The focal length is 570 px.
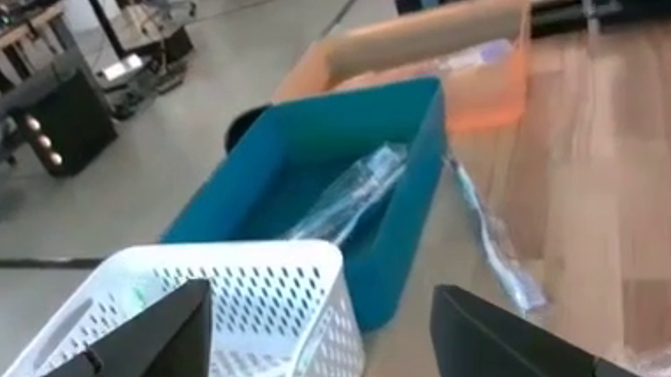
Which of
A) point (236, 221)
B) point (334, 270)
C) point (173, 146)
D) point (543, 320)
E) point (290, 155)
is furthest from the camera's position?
point (173, 146)

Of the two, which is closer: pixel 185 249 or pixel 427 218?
pixel 185 249

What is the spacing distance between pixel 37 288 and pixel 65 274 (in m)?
0.137

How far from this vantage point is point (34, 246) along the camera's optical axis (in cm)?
267.9

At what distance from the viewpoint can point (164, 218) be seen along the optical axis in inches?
98.81

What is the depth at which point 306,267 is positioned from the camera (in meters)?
0.347

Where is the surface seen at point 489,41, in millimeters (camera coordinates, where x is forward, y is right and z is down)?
(689, 175, -170)

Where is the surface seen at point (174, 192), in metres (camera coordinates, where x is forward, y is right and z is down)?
(2.712, -0.787, 0.017)

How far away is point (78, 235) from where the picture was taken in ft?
8.586

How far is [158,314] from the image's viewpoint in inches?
3.35

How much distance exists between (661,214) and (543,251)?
0.257ft

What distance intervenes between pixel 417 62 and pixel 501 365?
67.6cm

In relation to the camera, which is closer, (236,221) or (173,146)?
(236,221)

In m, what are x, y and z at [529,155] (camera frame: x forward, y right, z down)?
(0.504, 0.163, -0.028)

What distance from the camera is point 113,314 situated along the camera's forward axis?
1.298ft

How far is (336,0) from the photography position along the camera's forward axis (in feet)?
15.342

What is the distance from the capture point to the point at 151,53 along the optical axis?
4443mm

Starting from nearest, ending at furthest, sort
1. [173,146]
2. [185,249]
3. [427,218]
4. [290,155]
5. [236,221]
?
[185,249] → [427,218] → [236,221] → [290,155] → [173,146]

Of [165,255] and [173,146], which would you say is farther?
[173,146]

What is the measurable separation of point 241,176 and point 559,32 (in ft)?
1.349

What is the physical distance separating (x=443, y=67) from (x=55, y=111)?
123.39 inches

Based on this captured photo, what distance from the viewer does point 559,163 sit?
0.481 m

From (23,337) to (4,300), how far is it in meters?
0.380
